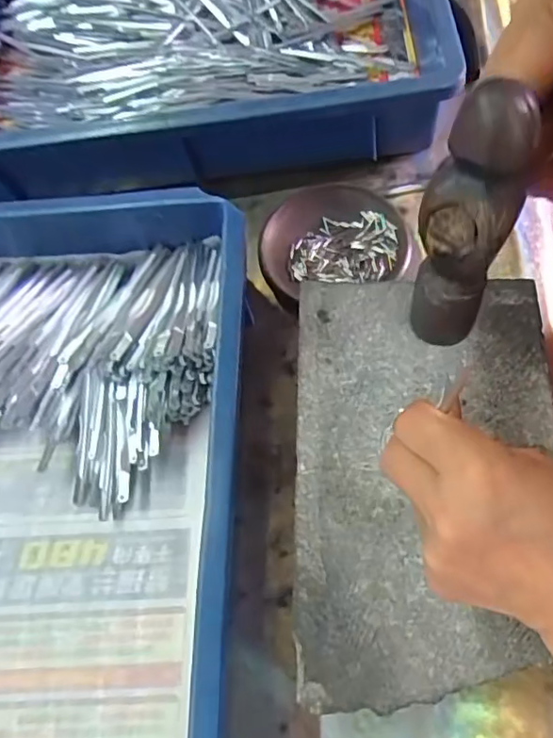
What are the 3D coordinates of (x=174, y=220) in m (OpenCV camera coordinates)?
(-0.066, -0.101, 0.403)

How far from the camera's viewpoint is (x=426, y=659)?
24.9 cm

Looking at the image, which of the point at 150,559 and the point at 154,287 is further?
the point at 154,287

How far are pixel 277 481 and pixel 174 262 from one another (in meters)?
0.172

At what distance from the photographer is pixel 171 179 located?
49.0 centimetres

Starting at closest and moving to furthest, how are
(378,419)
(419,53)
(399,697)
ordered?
(399,697), (378,419), (419,53)

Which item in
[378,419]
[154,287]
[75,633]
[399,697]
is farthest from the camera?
[154,287]

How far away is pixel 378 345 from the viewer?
32.9 centimetres

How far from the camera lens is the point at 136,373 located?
37.5cm

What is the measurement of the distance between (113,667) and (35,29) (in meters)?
0.585

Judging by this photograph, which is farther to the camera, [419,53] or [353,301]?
[419,53]

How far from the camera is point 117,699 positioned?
0.323 metres

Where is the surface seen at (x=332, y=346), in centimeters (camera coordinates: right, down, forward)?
(3.7, -1.3, 33.5)

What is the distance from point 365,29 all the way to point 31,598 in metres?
0.544

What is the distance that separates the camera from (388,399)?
1.026 ft

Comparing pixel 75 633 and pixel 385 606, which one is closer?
pixel 385 606

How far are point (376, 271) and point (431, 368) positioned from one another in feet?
0.401

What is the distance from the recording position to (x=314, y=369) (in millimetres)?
332

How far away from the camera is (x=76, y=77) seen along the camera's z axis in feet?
1.804

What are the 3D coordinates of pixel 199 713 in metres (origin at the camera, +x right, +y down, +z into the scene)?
(-0.038, 0.179, 0.277)

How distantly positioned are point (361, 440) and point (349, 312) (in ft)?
0.281

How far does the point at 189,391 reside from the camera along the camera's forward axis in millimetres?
366

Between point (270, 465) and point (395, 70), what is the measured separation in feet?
1.226
